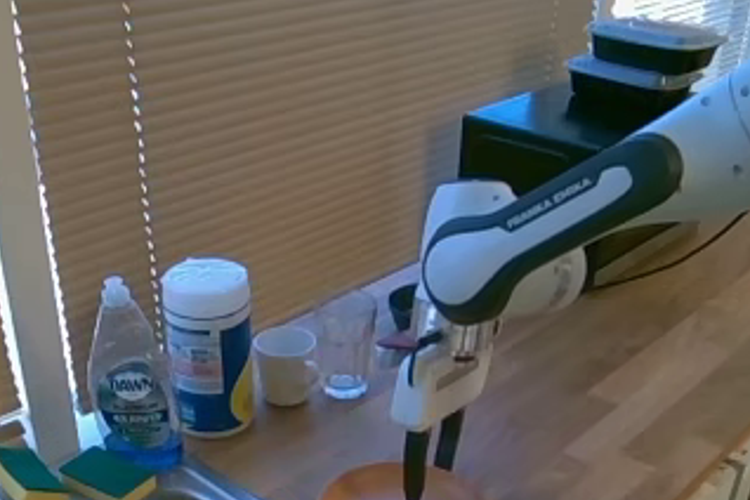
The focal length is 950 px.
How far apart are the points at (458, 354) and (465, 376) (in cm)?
5.5
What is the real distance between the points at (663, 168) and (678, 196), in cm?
2.7
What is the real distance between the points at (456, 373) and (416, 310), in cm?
8.6
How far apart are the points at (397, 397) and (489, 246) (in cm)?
20.2
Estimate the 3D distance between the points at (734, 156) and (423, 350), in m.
0.35
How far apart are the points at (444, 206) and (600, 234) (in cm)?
21.3
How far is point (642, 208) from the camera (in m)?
0.77
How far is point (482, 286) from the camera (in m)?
0.85
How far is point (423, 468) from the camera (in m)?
1.03
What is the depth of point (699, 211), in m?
0.78
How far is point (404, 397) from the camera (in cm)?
97.3
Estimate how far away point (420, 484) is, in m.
1.04
